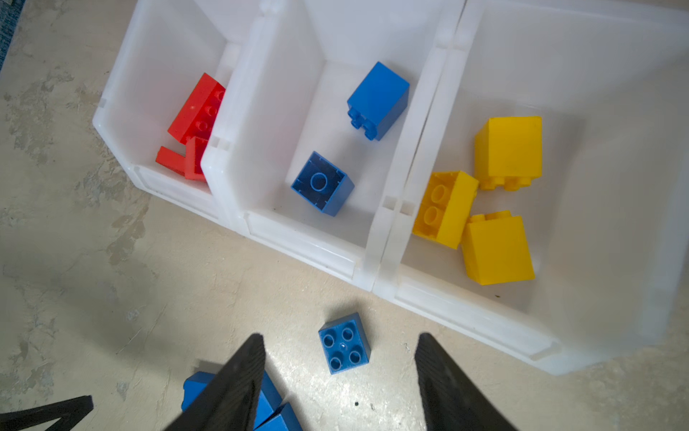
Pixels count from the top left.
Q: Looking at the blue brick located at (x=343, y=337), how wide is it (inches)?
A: 1.4 in
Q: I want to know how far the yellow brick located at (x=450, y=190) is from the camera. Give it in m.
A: 0.169 m
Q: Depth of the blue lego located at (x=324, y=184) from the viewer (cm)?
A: 18.9 cm
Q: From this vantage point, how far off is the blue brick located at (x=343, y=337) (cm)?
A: 18.8 cm
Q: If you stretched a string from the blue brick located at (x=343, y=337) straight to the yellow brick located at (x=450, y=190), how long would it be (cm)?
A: 13.0 cm
